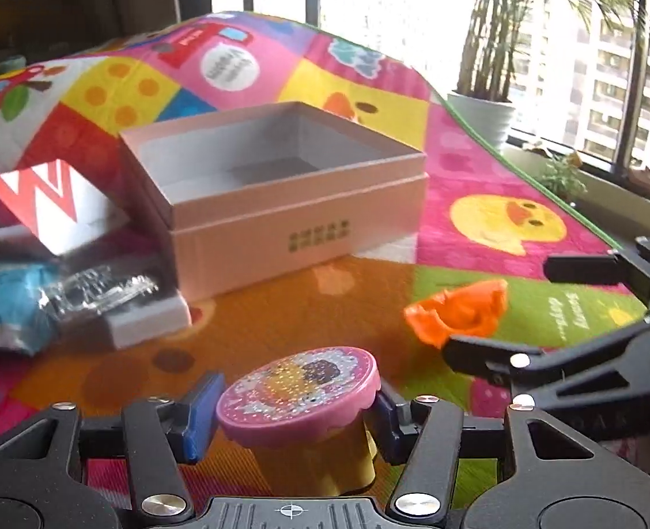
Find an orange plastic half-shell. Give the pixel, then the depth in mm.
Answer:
(459,310), 226 mm

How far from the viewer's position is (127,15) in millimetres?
666

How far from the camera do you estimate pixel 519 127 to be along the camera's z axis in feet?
6.323

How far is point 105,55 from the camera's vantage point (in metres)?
0.409

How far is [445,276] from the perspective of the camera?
0.294 meters

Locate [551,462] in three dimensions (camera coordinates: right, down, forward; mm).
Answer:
(44, 37, 67)

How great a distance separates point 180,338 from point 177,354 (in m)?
0.012

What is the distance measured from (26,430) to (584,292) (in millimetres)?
335

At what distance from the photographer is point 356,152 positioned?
38.7cm

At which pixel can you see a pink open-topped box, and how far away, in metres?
[301,241], 0.281 metres

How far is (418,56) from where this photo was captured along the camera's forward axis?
7.392 feet

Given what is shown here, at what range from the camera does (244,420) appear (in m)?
0.112

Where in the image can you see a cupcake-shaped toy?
(298, 394)

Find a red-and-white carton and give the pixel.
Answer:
(53, 201)

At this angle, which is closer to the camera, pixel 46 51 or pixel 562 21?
pixel 46 51

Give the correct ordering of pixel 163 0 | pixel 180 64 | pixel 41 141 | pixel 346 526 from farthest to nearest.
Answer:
pixel 163 0, pixel 180 64, pixel 41 141, pixel 346 526

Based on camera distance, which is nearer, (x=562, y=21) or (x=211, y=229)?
(x=211, y=229)

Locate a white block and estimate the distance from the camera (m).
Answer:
(151, 325), 0.224 m

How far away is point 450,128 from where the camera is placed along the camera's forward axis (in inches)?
21.72

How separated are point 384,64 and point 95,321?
23.03 inches

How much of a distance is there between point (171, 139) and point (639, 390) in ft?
1.331

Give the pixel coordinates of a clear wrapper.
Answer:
(93, 290)

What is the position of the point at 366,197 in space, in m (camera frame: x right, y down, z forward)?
(0.029, -0.046, 0.295)
